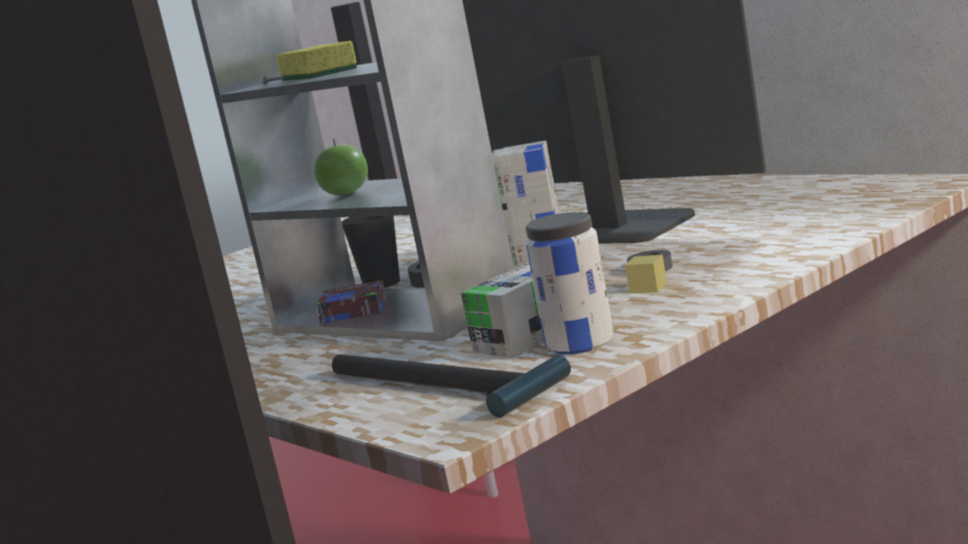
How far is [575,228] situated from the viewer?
4.271 feet

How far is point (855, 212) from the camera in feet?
5.596

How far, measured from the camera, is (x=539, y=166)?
156.2 cm

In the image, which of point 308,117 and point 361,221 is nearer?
point 308,117

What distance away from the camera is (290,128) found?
169.4cm

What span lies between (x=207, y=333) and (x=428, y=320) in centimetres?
62.3

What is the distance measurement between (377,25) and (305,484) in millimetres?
2437

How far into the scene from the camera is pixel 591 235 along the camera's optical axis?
51.78 inches

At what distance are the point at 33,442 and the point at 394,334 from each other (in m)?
0.455

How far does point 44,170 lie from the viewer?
1.094m

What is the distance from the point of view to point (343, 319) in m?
1.633

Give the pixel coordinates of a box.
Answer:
[503,314]

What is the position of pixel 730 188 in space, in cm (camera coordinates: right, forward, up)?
(42.6, 202.7, 14.4)

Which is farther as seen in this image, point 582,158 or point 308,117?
point 582,158

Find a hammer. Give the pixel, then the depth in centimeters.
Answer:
(462, 378), 127.4 centimeters

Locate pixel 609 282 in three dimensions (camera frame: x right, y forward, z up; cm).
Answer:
(17.0, 159.7, -1.5)

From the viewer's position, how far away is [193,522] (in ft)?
3.555

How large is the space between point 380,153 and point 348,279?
7.979 ft

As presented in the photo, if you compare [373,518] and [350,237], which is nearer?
[350,237]
